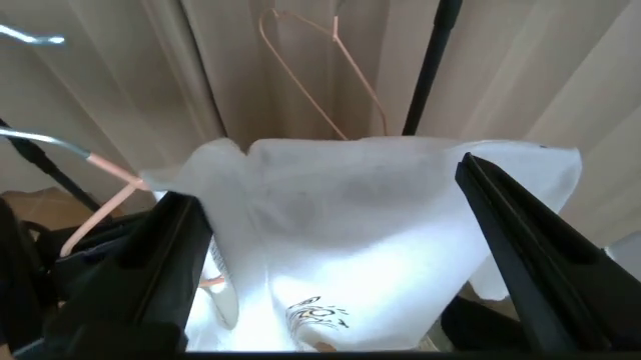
shallower of pixel (91, 100) and pixel (623, 81): Pixel (623, 81).
shallower of pixel (98, 16) and pixel (134, 136): Pixel (98, 16).
shallower of pixel (15, 167) and pixel (503, 69): Pixel (503, 69).
